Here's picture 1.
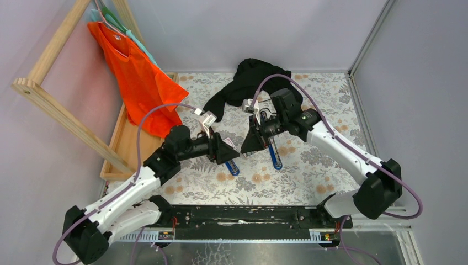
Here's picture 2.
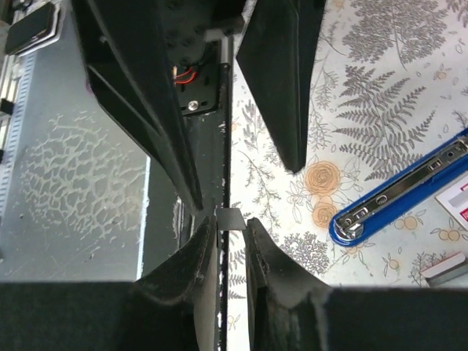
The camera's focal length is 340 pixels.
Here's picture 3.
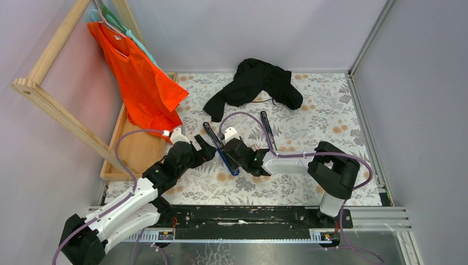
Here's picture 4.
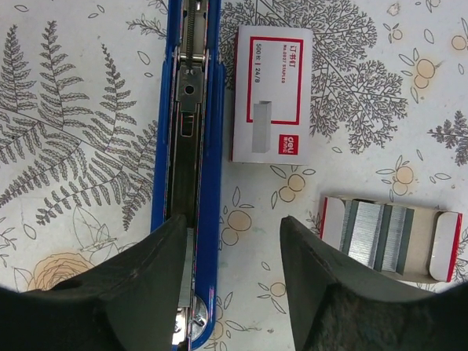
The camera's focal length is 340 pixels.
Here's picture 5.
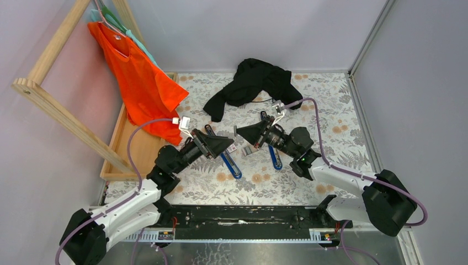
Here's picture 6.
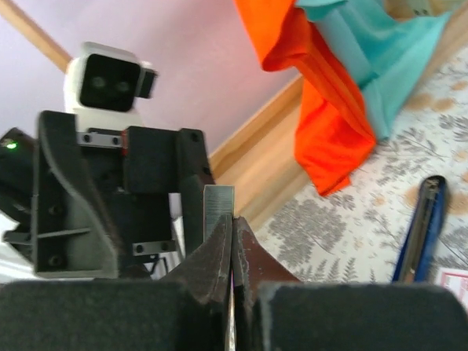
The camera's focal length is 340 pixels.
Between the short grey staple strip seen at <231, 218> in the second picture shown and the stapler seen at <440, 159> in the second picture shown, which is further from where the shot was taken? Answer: the stapler
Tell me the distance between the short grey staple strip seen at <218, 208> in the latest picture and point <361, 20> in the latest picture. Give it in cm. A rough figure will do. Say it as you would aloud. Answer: fifty-one centimetres
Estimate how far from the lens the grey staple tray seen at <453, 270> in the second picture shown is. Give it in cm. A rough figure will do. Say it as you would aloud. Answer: twenty-nine centimetres
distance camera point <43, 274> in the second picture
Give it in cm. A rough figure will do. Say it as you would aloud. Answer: fifty-three centimetres
